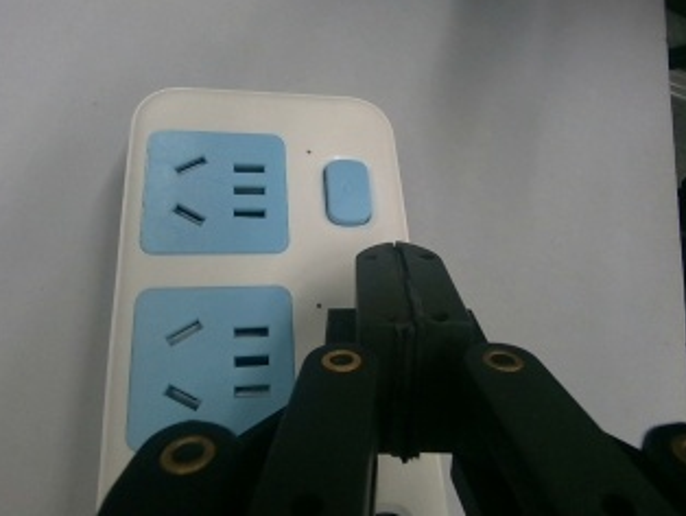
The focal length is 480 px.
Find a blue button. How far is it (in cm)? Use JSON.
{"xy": [348, 193], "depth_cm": 12.2}
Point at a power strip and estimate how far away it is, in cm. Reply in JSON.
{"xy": [263, 180], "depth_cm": 12.0}
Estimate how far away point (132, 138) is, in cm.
11.9
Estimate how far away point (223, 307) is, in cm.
10.7
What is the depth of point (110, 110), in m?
0.152
